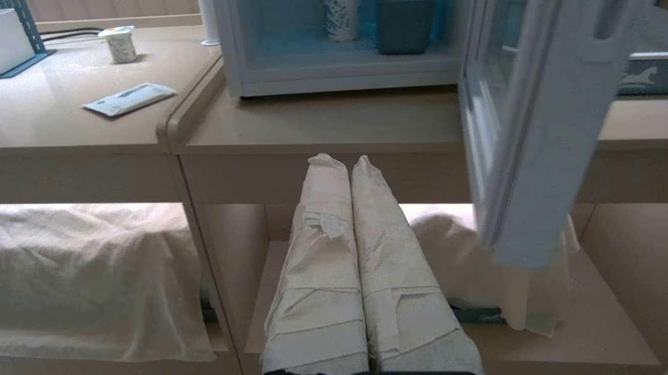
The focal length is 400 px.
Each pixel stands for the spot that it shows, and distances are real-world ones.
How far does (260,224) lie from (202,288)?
7.63 inches

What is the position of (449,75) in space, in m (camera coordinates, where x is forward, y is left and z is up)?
(0.620, -0.172, 0.167)

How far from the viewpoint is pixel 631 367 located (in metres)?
0.807

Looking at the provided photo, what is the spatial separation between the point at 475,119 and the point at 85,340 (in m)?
0.892

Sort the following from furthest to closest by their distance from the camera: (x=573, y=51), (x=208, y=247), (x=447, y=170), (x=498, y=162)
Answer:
1. (x=208, y=247)
2. (x=447, y=170)
3. (x=498, y=162)
4. (x=573, y=51)

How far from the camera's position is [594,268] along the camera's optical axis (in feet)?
3.230

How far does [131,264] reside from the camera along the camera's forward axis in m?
0.803

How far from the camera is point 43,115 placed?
619 mm

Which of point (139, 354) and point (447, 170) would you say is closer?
point (447, 170)

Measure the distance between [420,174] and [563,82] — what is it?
31.5 cm

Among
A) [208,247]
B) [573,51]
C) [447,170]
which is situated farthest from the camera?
[208,247]

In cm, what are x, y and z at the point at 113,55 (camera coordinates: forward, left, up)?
(82.5, 46.0, 27.6)

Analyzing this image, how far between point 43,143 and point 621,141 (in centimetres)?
75.1

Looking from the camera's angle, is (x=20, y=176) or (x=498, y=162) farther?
(x=20, y=176)

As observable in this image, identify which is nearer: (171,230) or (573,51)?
(573,51)

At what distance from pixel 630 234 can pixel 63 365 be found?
1.263 metres

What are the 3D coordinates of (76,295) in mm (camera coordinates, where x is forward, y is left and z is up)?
(830, 557, -233)

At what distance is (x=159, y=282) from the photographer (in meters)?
0.800

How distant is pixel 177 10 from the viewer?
109.1 cm

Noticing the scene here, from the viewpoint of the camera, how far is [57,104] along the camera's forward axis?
25.68 inches

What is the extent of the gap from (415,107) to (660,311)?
0.652m

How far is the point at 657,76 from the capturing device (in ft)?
1.952

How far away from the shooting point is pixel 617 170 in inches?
21.10
